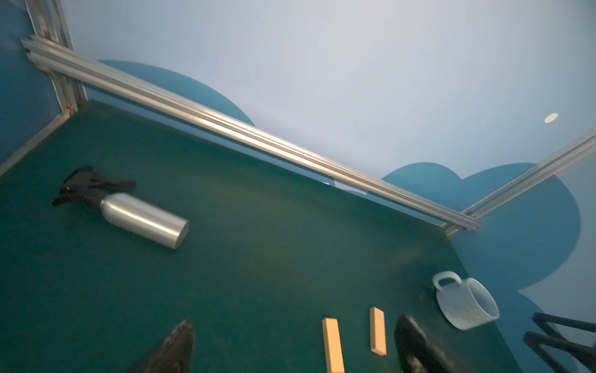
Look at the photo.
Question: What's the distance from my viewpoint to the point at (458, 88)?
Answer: Somewhere near 484 mm.

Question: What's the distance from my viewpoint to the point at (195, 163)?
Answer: Somewhere near 457 mm.

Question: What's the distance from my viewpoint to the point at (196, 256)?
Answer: Somewhere near 345 mm.

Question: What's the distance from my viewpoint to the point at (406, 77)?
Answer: Somewhere near 468 mm.

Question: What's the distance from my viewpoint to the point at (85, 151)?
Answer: Somewhere near 364 mm.

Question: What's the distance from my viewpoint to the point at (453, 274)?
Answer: Somewhere near 534 mm.

